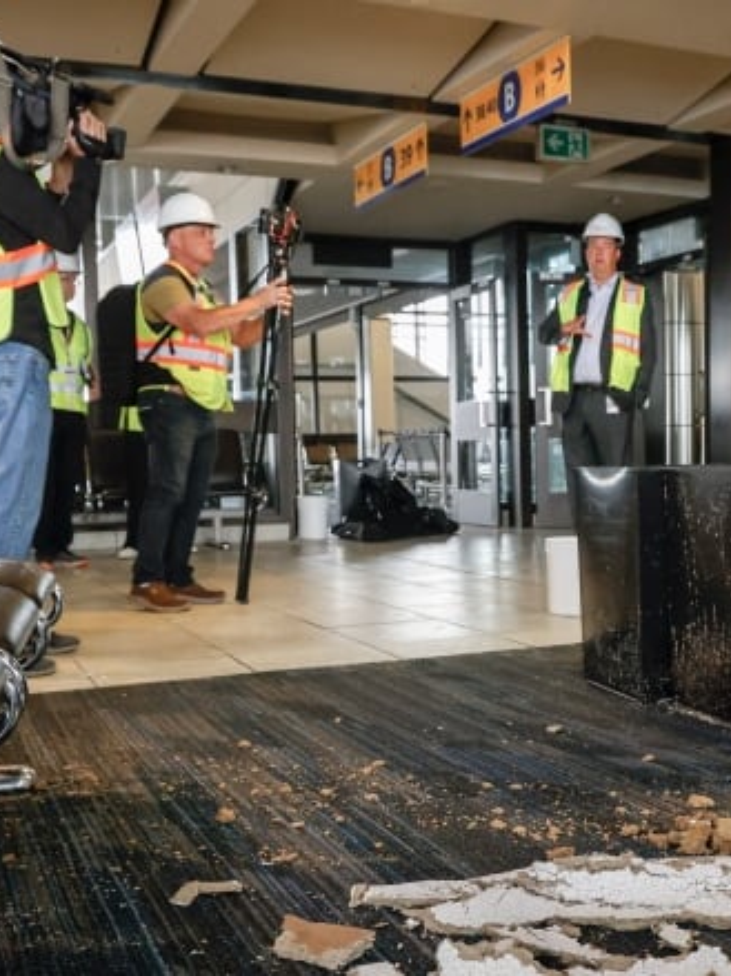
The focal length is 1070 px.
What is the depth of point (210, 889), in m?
1.427
